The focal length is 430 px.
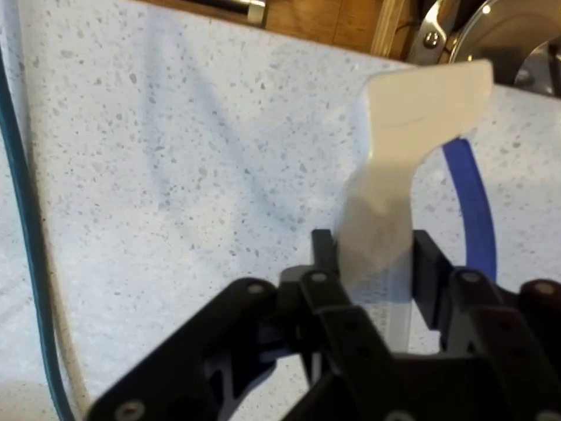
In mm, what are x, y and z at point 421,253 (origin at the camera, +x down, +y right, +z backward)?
(15, 49, -148)

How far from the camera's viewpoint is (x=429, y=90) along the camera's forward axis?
0.494ft

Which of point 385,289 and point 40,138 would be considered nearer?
point 385,289

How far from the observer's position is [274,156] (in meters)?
0.235

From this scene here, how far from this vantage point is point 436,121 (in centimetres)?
15.2

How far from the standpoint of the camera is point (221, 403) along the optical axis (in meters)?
0.098

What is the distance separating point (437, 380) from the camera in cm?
8.8

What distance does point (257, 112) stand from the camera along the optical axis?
0.228 metres

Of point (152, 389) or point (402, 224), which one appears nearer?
point (152, 389)

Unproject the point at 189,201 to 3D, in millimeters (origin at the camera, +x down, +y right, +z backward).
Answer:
(-5, -53, -251)

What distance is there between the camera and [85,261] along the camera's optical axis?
0.896 feet

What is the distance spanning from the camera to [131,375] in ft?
0.291

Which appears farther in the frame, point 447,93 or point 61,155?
point 61,155

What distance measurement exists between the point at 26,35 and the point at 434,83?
208 millimetres

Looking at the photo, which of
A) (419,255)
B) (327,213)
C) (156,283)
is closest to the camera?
(419,255)

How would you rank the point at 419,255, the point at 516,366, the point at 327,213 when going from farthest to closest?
the point at 327,213, the point at 419,255, the point at 516,366

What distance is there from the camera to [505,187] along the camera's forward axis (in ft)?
0.738

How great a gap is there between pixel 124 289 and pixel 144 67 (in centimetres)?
13.9

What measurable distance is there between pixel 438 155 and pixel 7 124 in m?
0.231

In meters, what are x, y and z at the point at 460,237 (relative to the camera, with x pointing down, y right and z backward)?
(0.015, 0.101, -0.238)

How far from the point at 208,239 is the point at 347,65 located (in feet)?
0.414

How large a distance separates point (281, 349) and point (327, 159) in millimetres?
132

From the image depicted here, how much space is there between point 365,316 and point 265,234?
0.155 metres
